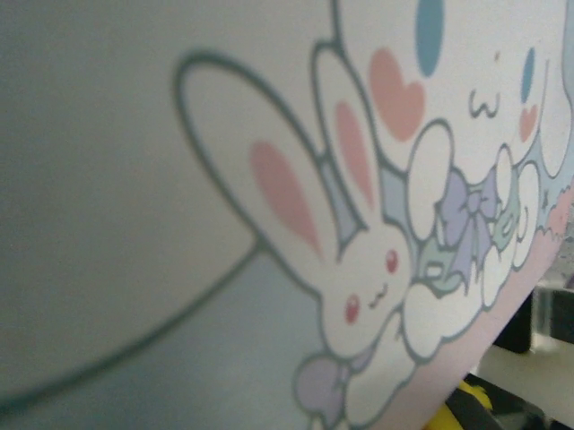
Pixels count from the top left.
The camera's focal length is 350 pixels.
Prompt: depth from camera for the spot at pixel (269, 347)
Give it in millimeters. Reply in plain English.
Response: The spot at pixel (269, 347) is at a depth of 32 millimeters.

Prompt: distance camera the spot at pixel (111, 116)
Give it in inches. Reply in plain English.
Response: The spot at pixel (111, 116) is at a depth of 1.0 inches.

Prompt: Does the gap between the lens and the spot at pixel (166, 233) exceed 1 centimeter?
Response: Yes.

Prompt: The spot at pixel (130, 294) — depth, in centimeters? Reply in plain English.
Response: Relative to the camera, the spot at pixel (130, 294) sits at a depth of 2.6 centimeters.

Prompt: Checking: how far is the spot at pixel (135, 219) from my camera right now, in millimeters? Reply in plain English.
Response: The spot at pixel (135, 219) lies at roughly 26 millimeters from the camera.

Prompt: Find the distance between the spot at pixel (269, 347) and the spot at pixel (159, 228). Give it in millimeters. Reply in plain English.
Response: Straight-line distance, the spot at pixel (269, 347) to the spot at pixel (159, 228): 14 millimeters.

